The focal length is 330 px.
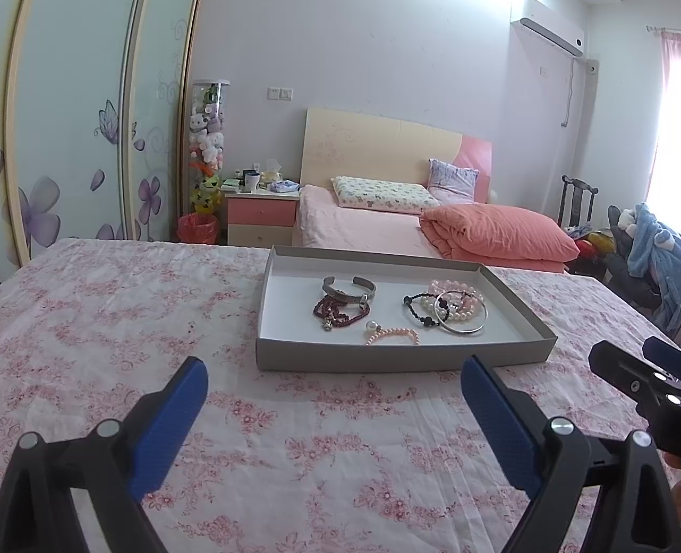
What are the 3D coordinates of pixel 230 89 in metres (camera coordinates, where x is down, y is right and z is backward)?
(-1.298, -0.758, -1.906)

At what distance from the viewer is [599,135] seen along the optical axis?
212.1cm

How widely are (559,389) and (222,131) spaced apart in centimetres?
219.6

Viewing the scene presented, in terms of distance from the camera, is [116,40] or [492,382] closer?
[492,382]

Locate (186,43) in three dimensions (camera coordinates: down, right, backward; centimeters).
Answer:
(-158.4, -104.3, -161.8)

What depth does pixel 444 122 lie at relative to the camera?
2241 mm

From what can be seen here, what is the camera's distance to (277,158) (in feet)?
7.18

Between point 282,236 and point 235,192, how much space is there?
1.376ft

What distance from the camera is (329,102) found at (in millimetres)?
2064

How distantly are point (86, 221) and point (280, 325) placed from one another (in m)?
1.19

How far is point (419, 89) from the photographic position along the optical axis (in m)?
2.10

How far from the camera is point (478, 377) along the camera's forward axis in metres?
0.09

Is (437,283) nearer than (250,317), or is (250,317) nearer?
(250,317)

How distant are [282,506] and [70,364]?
22.9 centimetres

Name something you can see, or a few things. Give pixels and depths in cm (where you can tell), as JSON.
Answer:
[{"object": "pink pearl strand", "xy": [386, 333]}, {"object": "silver cuff", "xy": [348, 288], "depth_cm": 42.8}, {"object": "bed", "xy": [389, 227], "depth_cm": 169.0}, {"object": "shallow grey tray", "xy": [389, 362], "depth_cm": 28.5}, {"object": "black bead bracelet", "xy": [416, 310]}, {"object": "nightstand", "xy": [262, 214], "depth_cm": 199.6}]

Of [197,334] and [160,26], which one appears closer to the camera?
[197,334]

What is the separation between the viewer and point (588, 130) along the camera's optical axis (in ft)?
7.42

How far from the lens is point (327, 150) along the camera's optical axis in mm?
2148
